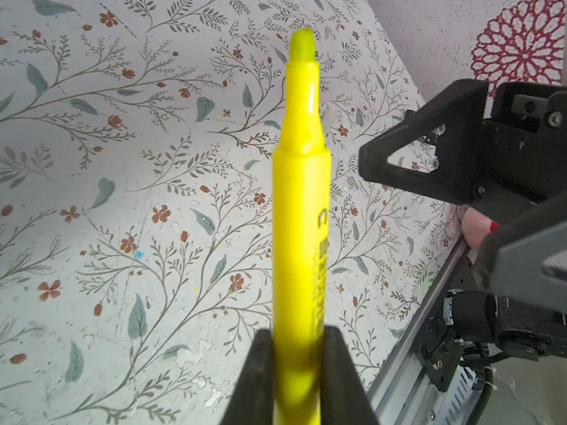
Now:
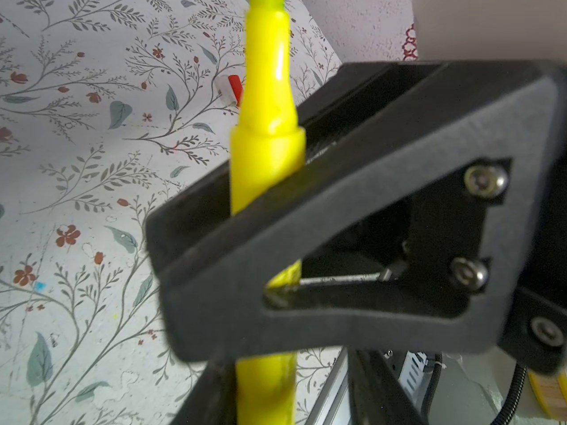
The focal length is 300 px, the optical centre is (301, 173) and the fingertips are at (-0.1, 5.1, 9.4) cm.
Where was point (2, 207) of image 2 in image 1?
[113, 184]
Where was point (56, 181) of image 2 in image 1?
[154, 165]
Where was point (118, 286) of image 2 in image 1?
[198, 263]
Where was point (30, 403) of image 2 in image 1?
[130, 353]
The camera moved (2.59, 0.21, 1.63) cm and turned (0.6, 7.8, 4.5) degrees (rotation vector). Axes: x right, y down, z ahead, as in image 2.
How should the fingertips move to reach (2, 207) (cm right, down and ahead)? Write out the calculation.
Same point in image 1: (113, 184)
Lens distortion: small
Without the rotation = (113, 184) rotated by (-0.6, -7.8, -4.5) degrees = (52, 206)
Disparity in x = 52 - 2 = 50 px
Pixels from centre = 52 - 301 = -249 px
Depth = (focal length · move right - pixels from centre · move ahead) / disparity = (300 · 2.59 - (-249) · 1.63) / 50 = (777 - (-405.87)) / 50 = 1182.87 / 50 = 23.7 cm
Right of the camera ≈ -23.6 cm
Down from the camera ≈ 2.5 cm
From the fingertips = (right, down, depth) - fingertips = (-23.6, 2.5, 23.7) - (-0.1, 5.1, 9.4) = (-23.5, -2.6, 14.3) cm
Between the fingers? no
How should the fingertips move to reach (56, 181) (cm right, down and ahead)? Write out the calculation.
Same point in image 1: (154, 165)
Lens distortion: small
Without the rotation = (154, 165) rotated by (-0.6, -7.8, -4.5) degrees = (99, 182)
Disparity in x = 99 - 56 = 43 px
Pixels from centre = 99 - 301 = -202 px
Depth = (focal length · move right - pixels from centre · move ahead) / disparity = (300 · 2.59 - (-202) · 1.63) / 43 = (777 - (-329.26)) / 43 = 1106.26 / 43 = 25.7 cm
Right of the camera ≈ -20.8 cm
Down from the camera ≈ 0.7 cm
From the fingertips = (right, down, depth) - fingertips = (-20.8, 0.7, 25.7) - (-0.1, 5.1, 9.4) = (-20.7, -4.4, 16.3) cm
Between the fingers? no
